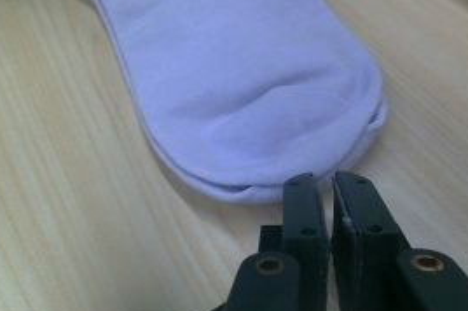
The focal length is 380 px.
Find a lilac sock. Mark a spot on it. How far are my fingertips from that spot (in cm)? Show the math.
Where the fingertips would meet: pixel (321, 203), depth ≈ 11.2 cm
Lilac sock: pixel (254, 77), depth ≈ 12.7 cm
Ahead = object depth − fingertip depth = 12.7 − 11.2 = 1.5 cm
Right of the fingertips ≈ -2.1 cm
Down from the fingertips ≈ -4.1 cm
Total distance = √(ahead² + right² + down²) = √(1.5² + (-2.1)² + (-4.1)²) = 4.8 cm
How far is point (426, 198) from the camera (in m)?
0.122
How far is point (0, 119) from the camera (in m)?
0.140
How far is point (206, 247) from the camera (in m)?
0.116
